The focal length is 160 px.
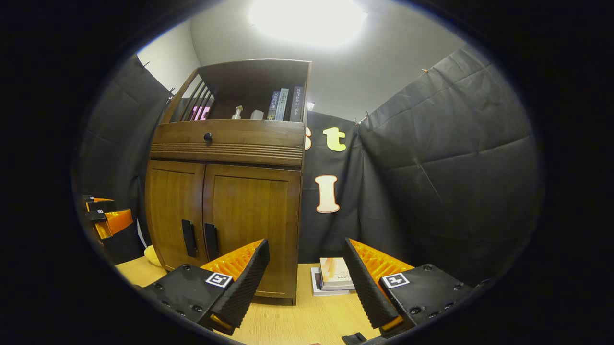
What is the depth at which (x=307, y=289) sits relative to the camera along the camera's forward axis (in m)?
0.532

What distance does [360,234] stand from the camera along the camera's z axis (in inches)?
39.16

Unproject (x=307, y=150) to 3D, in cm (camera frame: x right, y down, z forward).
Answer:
(-0.3, -22.6, 119.1)

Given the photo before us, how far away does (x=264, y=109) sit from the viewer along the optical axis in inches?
30.41

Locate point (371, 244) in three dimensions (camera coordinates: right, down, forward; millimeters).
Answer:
(422, 522, 879)

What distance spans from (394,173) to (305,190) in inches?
23.72

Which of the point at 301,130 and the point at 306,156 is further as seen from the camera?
the point at 306,156

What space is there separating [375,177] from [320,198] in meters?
0.432

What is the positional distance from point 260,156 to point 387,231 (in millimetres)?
851

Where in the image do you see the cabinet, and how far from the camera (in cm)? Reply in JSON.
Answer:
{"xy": [225, 191], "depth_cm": 37.6}

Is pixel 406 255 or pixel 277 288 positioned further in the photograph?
pixel 406 255

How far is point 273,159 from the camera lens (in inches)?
16.04

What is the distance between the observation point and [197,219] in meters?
0.341

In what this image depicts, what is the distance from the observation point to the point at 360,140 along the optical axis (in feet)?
4.298

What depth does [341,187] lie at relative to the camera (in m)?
1.142

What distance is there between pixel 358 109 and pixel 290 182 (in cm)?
162.2

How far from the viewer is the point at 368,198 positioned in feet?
3.358

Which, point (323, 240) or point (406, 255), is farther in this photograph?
point (323, 240)
